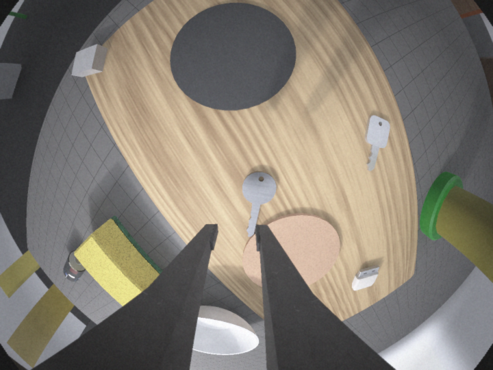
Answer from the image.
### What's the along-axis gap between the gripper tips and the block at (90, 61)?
about 0.033 m

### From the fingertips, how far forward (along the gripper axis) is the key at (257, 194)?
about 0.042 m

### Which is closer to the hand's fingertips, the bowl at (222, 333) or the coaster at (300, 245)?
the coaster

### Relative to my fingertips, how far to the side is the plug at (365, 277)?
right 0.143 m

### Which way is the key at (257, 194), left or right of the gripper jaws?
right

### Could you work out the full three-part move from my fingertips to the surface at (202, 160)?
left 0.028 m, up 0.029 m, forward 0.046 m

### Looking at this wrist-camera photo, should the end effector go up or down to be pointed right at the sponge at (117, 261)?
down

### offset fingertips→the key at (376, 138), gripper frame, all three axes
right 0.112 m, up 0.052 m, forward 0.042 m

